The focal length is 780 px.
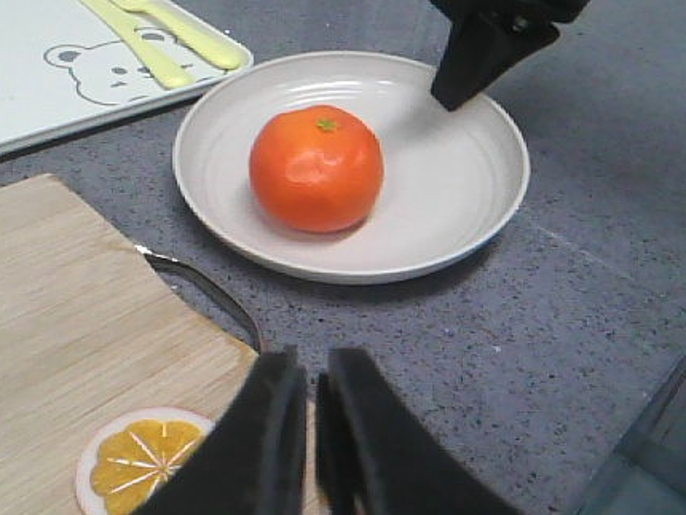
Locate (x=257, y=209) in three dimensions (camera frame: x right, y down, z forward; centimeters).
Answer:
(-4.8, -2.7, 44.0)

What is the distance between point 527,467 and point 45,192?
26.7 cm

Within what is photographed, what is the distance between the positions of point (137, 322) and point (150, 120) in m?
0.200

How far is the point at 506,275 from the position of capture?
0.433 meters

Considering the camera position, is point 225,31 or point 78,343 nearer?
point 78,343

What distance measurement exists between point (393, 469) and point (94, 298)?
0.286 m

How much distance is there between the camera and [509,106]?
1.943ft

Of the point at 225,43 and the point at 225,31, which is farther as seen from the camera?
the point at 225,31

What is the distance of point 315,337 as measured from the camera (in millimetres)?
373

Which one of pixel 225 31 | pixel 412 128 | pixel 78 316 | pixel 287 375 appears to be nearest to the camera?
pixel 287 375

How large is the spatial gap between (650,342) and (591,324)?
3.0 cm

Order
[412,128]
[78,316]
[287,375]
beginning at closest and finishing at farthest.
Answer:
[287,375]
[78,316]
[412,128]

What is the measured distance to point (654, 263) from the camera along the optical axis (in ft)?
1.521

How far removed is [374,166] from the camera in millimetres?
403

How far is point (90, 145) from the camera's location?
1.524 feet

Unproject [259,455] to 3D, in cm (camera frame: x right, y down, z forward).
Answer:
(-0.9, 2.2, 8.8)

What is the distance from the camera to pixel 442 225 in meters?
0.456

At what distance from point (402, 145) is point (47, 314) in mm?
256

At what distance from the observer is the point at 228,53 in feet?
1.852

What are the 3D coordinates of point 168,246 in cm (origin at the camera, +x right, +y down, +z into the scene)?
(-9.1, -0.6, 40.6)

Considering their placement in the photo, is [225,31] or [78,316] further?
[225,31]

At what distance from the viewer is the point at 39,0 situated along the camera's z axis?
1.961 feet

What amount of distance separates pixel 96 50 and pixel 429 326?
0.327m
